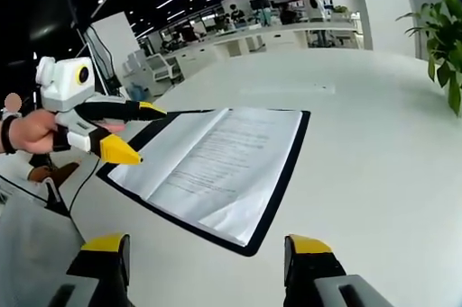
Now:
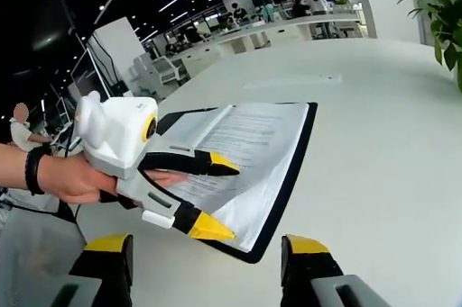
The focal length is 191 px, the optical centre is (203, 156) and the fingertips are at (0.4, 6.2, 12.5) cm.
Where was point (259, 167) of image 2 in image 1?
[254, 168]
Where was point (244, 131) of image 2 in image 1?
[240, 134]
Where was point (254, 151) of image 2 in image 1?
[249, 153]
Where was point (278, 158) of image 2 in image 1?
[272, 162]
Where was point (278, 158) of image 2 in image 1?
[272, 161]
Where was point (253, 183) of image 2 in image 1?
[249, 183]
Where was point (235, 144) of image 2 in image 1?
[231, 146]
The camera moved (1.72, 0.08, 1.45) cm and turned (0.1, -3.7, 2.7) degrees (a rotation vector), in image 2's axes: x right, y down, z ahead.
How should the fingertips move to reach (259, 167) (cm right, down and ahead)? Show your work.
Same point in image 1: (254, 168)
Lens distortion: small
Corrected for the turn = (254, 168) rotated by (-0.1, 3.7, -2.7) degrees = (268, 166)
Parallax in x = 268 - 259 = 9 px, too small to triangulate
Depth by eye: about 25.6 cm
Right of the camera: about 7.8 cm
Down from the camera: about 1.5 cm
Offset = (right, down, depth) - fingertips = (7.8, 1.5, 25.6) - (0.4, 6.2, 12.5) = (7.4, -4.7, 13.1) cm
If I closed now, would that point be between the fingertips? no
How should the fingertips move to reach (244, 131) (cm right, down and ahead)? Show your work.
Same point in image 1: (240, 134)
Lens distortion: small
Corrected for the turn = (240, 134) rotated by (-0.1, 3.7, -2.7) degrees = (252, 132)
Parallax in x = 252 - 244 = 8 px, too small to triangulate
Depth by eye: about 33.7 cm
Right of the camera: about 7.4 cm
Down from the camera: about -4.4 cm
Offset = (right, down, depth) - fingertips = (7.4, -4.4, 33.7) - (0.4, 6.2, 12.5) = (7.0, -10.6, 21.2) cm
If I closed now, would that point be between the fingertips? no
